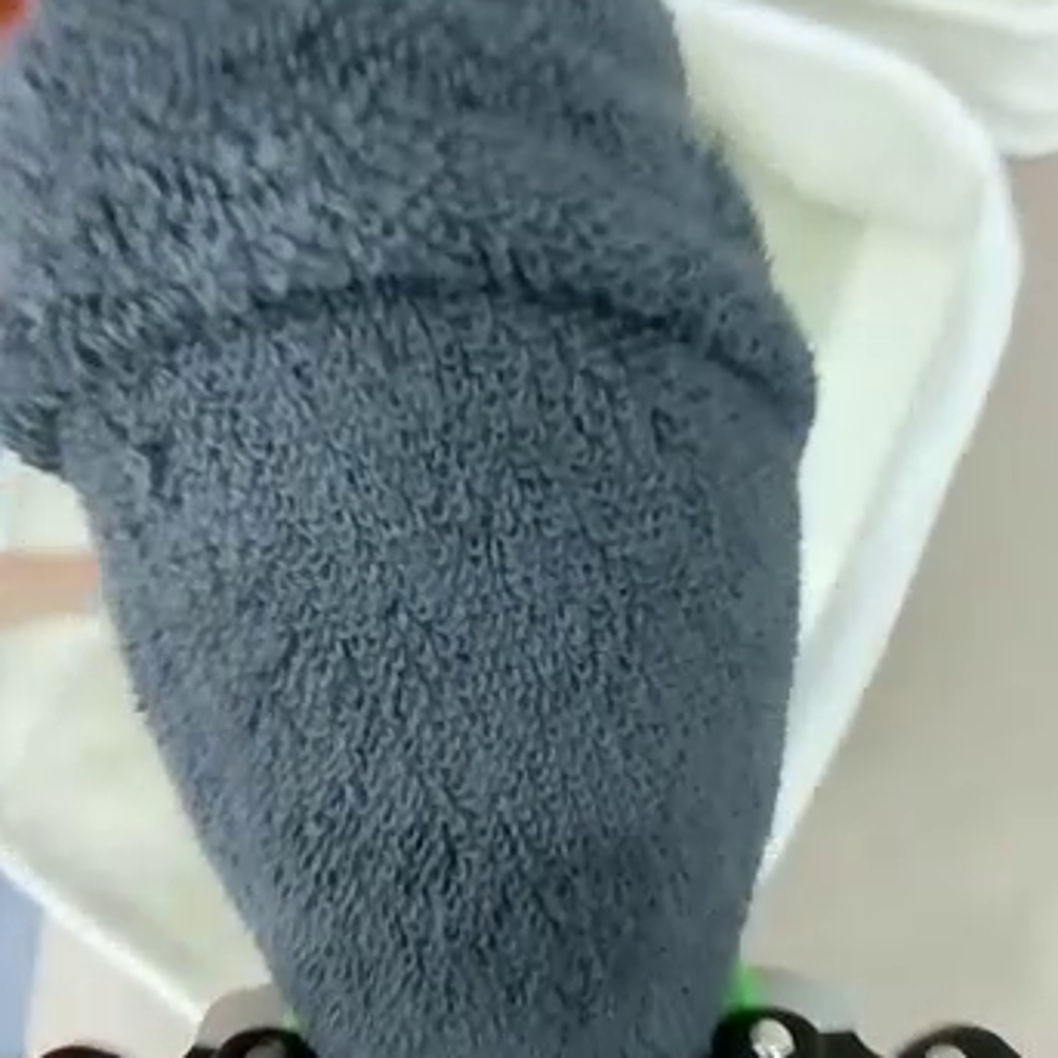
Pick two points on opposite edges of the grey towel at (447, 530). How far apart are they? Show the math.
True span ~ 6.3 cm
Edge pixels: (128, 660), (811, 383)
Apparent span = sqrt((811 - 128)**2 + (660 - 383)**2) = 737 px
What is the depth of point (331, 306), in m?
0.08
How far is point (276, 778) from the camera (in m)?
0.09
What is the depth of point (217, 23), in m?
0.07
